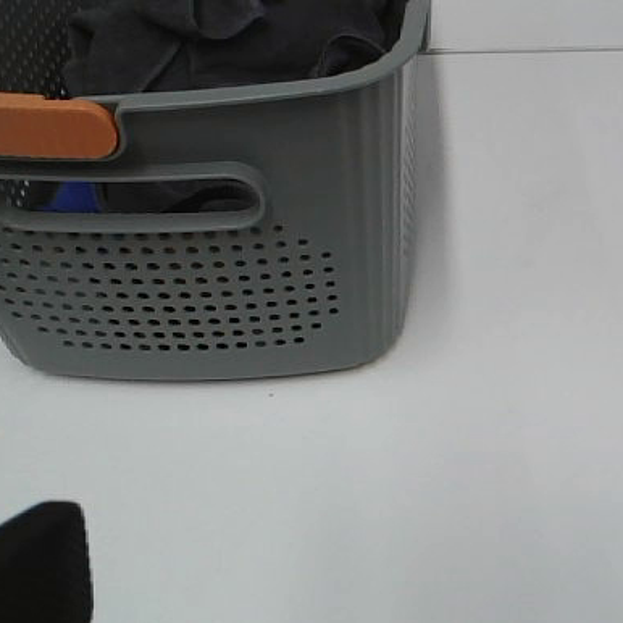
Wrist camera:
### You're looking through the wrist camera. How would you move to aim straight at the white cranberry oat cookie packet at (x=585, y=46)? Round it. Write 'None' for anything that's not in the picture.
None

### Where in the image can you see the orange handle? Write 'None' for anything that's not in the picture.
(x=7, y=123)

